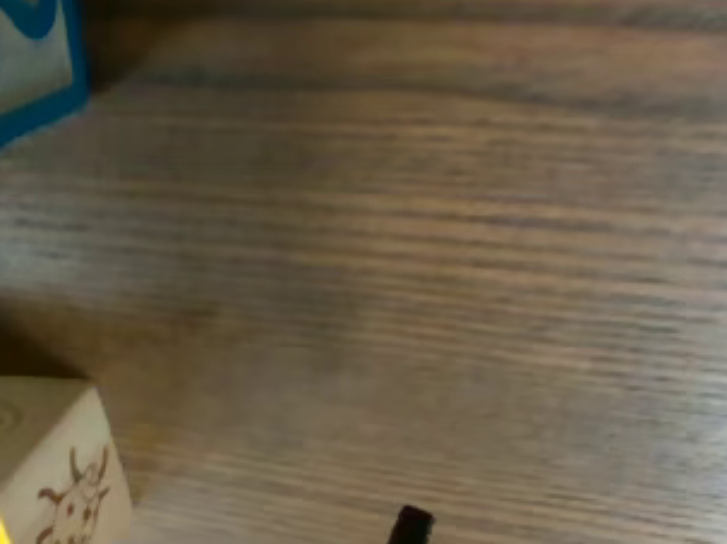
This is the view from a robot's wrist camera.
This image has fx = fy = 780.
Estimate how far the point at x=195, y=219 lies from the point at x=668, y=44 in the physical scene. Measure in cm. Reply in plain English.
The real-world distance between the point at x=668, y=44 and the point at x=195, y=219 is approximately 6.6 cm.
How far away does the point at x=425, y=168 sit from the point where this was shot in cm? Reply in plain English.
From the lens, the point at x=425, y=168 is about 10.4 cm away.
So how far away from us is the point at x=668, y=44 in this picture in cm? Reply in plain English.
The z-distance from the camera to the point at x=668, y=44 is 9.2 cm.
Measure the straight-line distance from the point at x=601, y=68 to the point at x=646, y=255. Measure in cm. Reply in plain English.
The actual distance between the point at x=601, y=68 and the point at x=646, y=255 is close to 2.4 cm.
